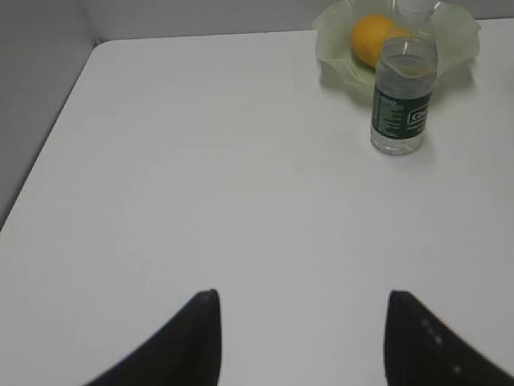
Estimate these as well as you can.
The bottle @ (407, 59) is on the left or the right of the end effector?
Relative to my fingers, the bottle @ (407, 59) is on my right.
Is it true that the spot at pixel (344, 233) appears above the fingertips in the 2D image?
Yes.
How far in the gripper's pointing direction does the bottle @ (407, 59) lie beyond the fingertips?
The forward offset of the bottle @ (407, 59) from the gripper's fingertips along the gripper's axis is 13.5 inches.
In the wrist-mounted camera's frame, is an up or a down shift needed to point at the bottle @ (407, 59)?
To line up on the bottle @ (407, 59), the camera view shows the gripper should go up.
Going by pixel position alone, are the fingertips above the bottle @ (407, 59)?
No.
